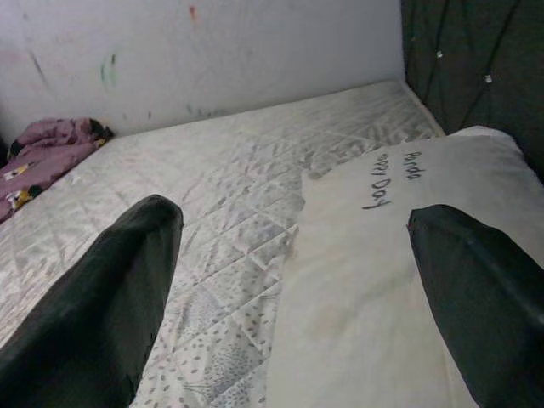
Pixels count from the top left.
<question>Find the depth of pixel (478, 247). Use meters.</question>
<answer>approximately 0.074m</answer>
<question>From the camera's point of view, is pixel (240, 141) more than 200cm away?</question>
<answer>no</answer>
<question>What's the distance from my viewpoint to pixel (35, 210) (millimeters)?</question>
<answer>approximately 1097mm</answer>
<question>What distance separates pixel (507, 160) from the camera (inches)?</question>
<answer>approximately 17.3in</answer>
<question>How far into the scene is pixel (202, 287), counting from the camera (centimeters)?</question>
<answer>approximately 59.4cm</answer>
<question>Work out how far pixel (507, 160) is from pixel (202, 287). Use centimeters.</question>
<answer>approximately 48.8cm</answer>
